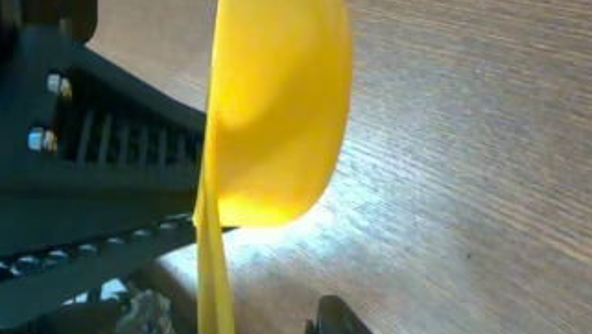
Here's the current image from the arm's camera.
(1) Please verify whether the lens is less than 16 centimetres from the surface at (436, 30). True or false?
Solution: false
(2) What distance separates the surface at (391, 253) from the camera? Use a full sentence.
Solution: The range from the camera to the surface at (391, 253) is 28.5 centimetres.
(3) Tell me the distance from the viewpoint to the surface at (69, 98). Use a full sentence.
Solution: The distance between the lens and the surface at (69, 98) is 14.6 centimetres.
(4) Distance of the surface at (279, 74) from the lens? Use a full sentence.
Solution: The camera sees the surface at (279, 74) at a depth of 12.1 centimetres.
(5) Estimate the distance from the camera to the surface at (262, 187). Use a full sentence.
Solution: Measured from the camera, the surface at (262, 187) is 12.8 centimetres away.
